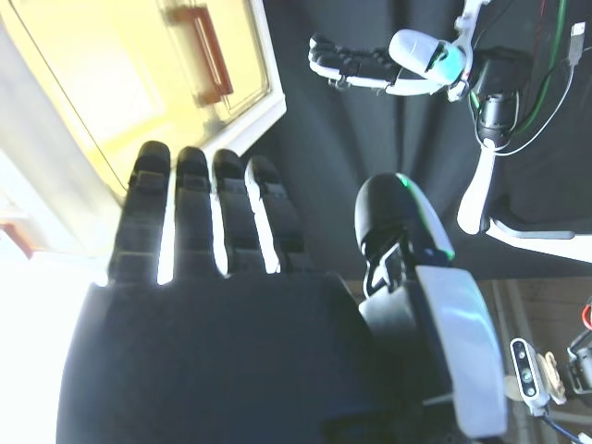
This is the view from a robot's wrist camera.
The point at (367, 163) is at a depth of 0.794 metres.
For the point at (44, 240) versus the point at (557, 270), the deeper object is the point at (557, 270).
The point at (367, 163) lies at a distance from the point at (557, 270) of about 0.667 metres.
In camera coordinates, the point at (83, 247) has a depth of 0.135 metres.
The depth of the point at (428, 189) is 0.808 metres.
The vector from the point at (318, 109) to the point at (428, 189) has a length of 0.369 metres.
